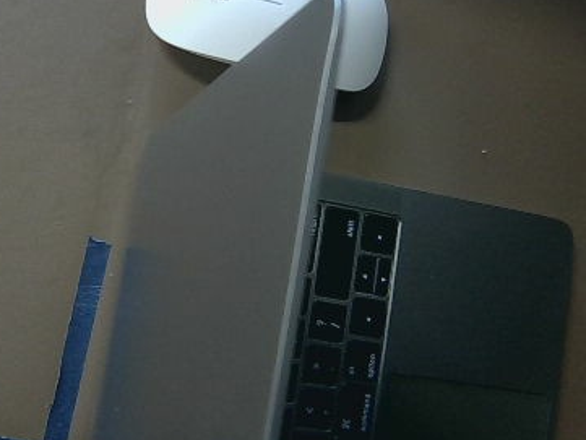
For this image, is point (297, 211) less than 8.3 cm away from the camera? Write 1 for yes and 0 for no.
0
For this image, is point (562, 392) less than 60 cm away from the camera? Write 1 for yes and 0 for no.
1
For this image, is point (578, 400) less than 20 cm away from the camera? Write 1 for yes and 0 for no.
0
